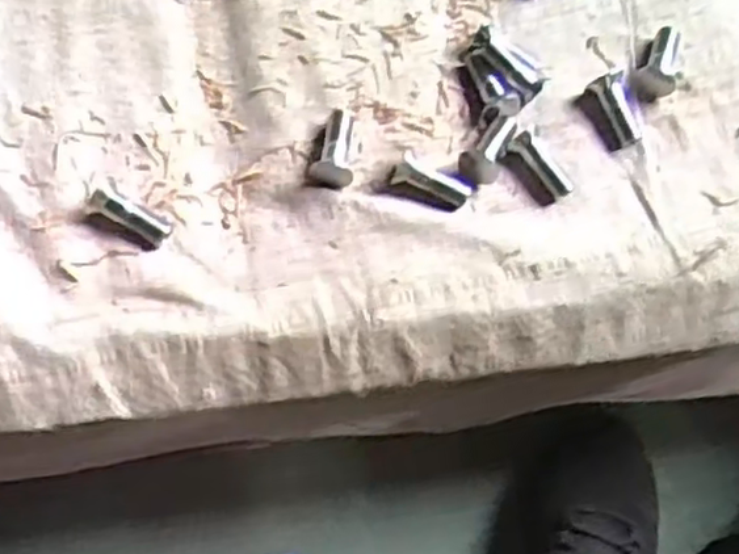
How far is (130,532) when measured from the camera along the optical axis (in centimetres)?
67.5

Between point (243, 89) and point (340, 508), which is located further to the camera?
point (340, 508)

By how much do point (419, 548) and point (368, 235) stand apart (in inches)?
13.29

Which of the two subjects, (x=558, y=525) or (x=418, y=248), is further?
(x=558, y=525)

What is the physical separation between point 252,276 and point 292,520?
1.132 ft

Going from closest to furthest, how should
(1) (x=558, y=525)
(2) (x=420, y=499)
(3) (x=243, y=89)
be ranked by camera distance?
(3) (x=243, y=89), (1) (x=558, y=525), (2) (x=420, y=499)

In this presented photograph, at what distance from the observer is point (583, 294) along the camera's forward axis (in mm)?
415

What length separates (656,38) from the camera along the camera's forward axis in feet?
1.498

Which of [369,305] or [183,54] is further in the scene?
[183,54]

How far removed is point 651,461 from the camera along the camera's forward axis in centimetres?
68.6

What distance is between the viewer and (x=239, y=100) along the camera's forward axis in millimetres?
428

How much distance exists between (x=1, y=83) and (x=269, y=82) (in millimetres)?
122

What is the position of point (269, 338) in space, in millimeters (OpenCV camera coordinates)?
(-43, 26, 388)

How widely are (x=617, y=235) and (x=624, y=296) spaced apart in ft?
0.093

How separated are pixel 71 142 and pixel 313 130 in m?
0.109

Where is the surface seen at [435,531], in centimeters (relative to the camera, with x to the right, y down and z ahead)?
(4.8, 18.6, 66.4)

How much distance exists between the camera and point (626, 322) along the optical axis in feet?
1.392

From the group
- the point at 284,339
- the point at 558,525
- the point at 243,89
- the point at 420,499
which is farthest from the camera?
the point at 420,499

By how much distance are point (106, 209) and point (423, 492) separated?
37.5 cm

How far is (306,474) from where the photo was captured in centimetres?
68.9

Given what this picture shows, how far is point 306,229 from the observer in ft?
1.327

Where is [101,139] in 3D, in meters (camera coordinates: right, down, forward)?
(-0.121, -0.062, 0.408)

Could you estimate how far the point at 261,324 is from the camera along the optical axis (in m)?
0.386
